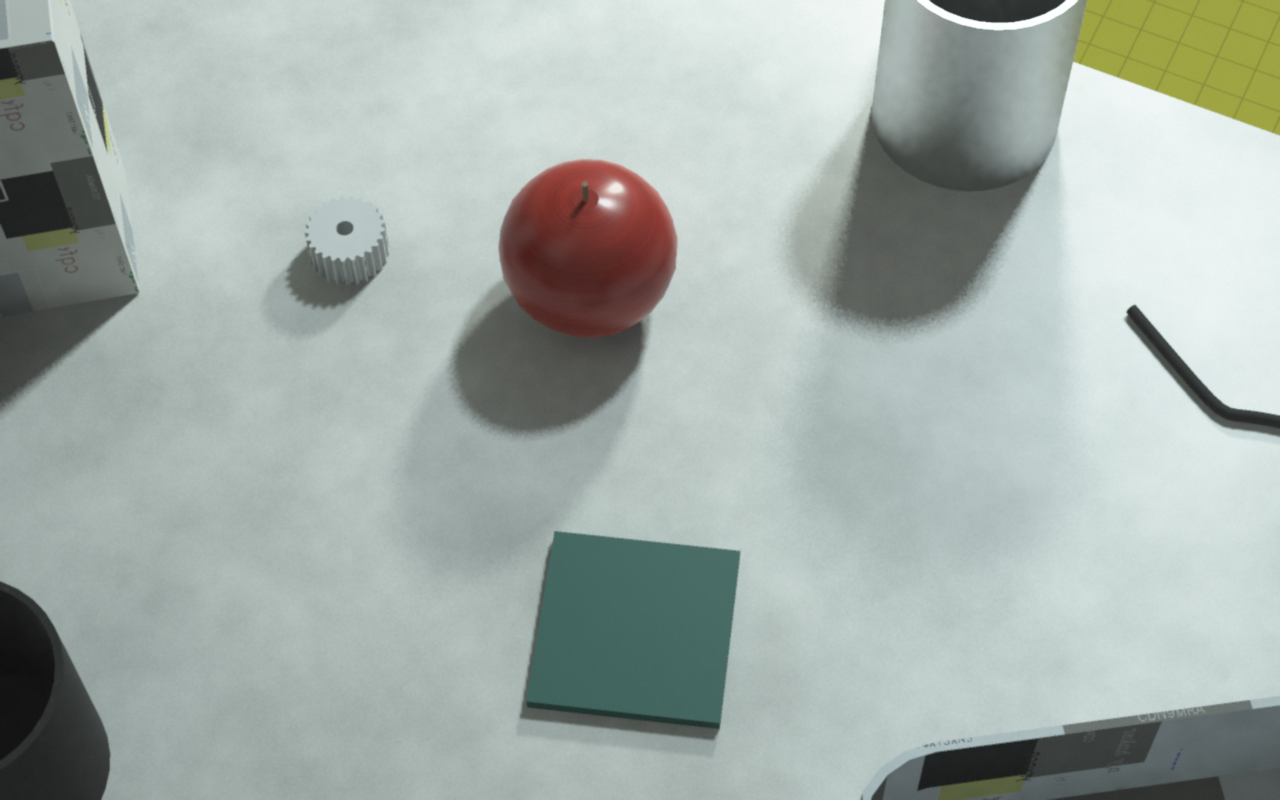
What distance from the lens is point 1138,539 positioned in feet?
3.091

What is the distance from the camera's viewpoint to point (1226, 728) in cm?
84.6

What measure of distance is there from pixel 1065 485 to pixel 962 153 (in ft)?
0.508

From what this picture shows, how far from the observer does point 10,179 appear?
0.929 meters

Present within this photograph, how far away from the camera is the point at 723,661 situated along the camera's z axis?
2.985 ft

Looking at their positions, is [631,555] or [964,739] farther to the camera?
[631,555]

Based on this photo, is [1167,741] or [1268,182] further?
[1268,182]

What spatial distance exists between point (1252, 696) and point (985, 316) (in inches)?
7.76

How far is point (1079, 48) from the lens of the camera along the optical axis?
2002 mm

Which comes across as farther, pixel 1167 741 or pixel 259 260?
pixel 259 260

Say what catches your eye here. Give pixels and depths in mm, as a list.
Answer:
- gear (347,240): 1001 mm

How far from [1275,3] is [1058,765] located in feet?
4.345

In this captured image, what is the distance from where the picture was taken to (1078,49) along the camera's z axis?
6.567 feet

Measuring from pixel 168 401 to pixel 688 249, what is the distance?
0.755 feet

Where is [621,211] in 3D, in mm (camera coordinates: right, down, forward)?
(-7, -76, 948)

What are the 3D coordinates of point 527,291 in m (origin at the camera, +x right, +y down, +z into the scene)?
(-0.046, -0.044, 0.957)

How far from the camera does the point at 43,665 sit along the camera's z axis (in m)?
0.896

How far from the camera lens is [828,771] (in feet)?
2.925
